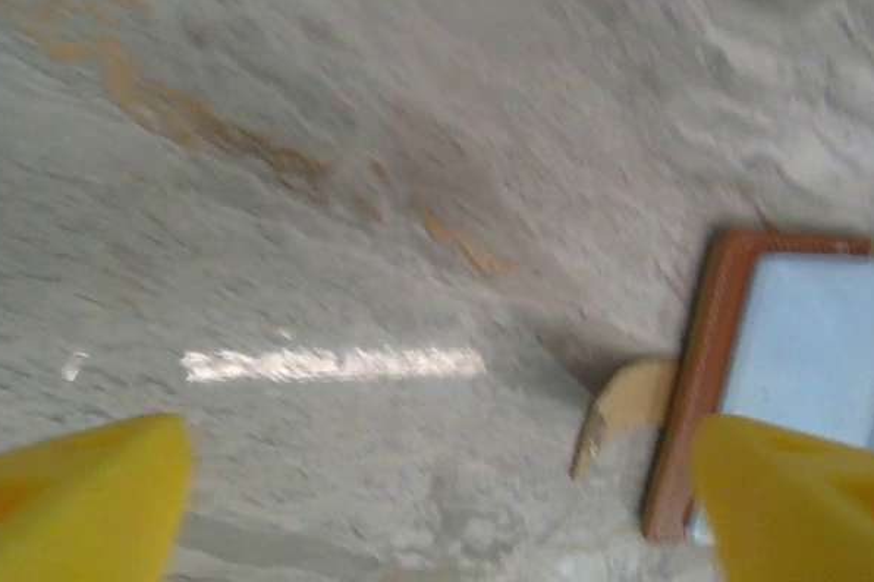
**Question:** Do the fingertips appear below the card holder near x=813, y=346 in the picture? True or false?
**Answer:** true

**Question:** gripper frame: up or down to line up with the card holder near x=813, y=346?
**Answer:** down

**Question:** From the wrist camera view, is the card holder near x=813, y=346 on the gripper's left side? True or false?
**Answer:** false

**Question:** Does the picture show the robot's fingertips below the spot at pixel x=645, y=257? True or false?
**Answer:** true

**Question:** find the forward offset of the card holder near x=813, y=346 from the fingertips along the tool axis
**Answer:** 74 mm

